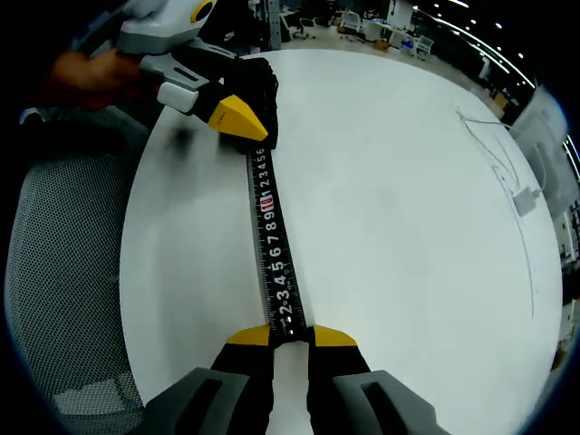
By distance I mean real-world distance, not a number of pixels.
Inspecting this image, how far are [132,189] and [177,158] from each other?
7.2 centimetres

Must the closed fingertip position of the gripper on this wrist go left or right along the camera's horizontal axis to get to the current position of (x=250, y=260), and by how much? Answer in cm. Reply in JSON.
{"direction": "left", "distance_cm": 3.5}

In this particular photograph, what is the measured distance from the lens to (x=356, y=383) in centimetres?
4.7

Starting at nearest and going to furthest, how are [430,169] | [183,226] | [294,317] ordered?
[294,317] < [183,226] < [430,169]

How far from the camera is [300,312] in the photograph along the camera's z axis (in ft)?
0.358

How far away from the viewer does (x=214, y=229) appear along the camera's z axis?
15.2 centimetres

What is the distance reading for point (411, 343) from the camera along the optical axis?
0.380ft

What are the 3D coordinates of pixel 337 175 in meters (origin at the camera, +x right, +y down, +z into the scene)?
(0.043, -0.052, 0.168)

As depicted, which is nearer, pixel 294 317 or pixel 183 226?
pixel 294 317

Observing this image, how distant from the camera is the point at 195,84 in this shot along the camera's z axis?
0.340ft

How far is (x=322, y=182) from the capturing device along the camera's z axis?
0.166m

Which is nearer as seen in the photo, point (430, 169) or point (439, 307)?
point (439, 307)

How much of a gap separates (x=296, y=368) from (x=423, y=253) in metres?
0.142

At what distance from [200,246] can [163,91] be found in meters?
0.136

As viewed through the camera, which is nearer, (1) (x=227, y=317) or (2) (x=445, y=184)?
(1) (x=227, y=317)

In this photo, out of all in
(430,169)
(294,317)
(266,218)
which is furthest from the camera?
(430,169)

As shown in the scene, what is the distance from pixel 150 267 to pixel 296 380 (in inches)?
6.14

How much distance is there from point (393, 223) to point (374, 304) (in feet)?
0.234

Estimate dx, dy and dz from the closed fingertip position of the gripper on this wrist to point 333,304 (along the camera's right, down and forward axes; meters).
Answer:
(0.027, -0.009, 0.005)

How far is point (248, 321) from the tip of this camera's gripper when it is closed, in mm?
35

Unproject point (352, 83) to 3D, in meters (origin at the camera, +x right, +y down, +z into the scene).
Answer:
(0.101, -0.247, 0.238)

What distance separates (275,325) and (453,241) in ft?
0.611

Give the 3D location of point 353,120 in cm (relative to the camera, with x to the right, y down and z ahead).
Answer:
(7.7, -13.6, 19.8)

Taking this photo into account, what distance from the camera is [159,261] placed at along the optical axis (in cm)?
14.3

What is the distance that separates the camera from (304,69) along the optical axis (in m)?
0.257

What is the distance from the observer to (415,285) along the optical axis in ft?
0.435

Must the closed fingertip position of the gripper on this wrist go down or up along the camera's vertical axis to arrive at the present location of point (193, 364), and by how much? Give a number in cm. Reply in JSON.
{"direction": "down", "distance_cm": 4.5}
